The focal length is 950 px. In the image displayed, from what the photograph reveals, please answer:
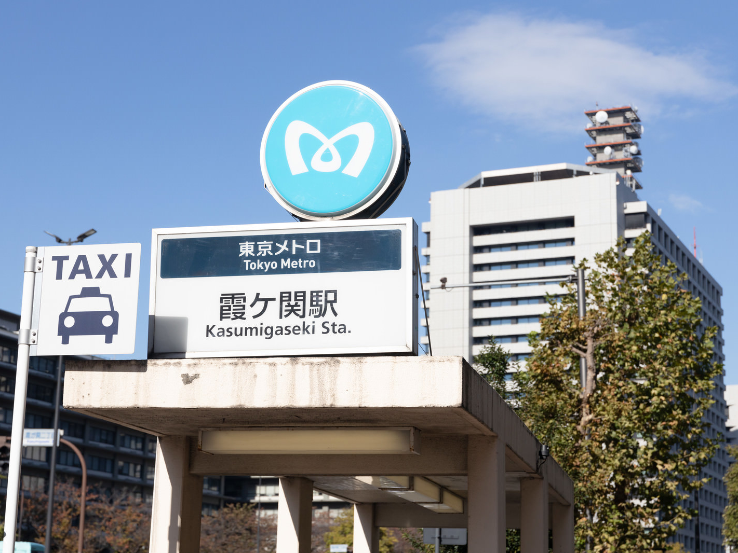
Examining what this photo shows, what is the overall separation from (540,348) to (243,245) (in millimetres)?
17964

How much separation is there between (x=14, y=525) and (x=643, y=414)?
1894 centimetres

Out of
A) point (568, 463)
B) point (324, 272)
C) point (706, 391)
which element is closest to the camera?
point (324, 272)

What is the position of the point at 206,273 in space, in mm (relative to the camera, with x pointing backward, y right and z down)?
(-9656, -1650, -29)

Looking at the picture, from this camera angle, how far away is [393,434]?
9556 millimetres

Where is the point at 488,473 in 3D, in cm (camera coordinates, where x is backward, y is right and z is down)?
(-991, 124, 205)

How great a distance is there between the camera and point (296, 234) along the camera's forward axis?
961 cm

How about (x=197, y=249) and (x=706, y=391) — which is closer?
(x=197, y=249)

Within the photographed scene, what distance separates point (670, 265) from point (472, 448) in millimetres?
19211

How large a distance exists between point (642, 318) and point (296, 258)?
1928cm

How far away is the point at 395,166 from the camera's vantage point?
9.99 metres

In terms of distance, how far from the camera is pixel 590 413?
24183 millimetres

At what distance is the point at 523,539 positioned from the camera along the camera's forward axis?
13.9 meters

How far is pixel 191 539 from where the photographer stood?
10.9m

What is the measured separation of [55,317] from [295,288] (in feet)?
7.73

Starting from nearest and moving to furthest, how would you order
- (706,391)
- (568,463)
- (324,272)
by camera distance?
(324,272) → (568,463) → (706,391)

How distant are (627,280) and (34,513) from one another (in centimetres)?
6623

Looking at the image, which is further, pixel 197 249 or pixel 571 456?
pixel 571 456

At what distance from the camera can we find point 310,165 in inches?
409

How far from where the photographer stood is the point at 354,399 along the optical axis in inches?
339

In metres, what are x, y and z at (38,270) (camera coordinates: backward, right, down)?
(-9.46, -3.29, -0.06)

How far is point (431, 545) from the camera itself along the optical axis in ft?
96.0

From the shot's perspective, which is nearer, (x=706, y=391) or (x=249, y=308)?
(x=249, y=308)
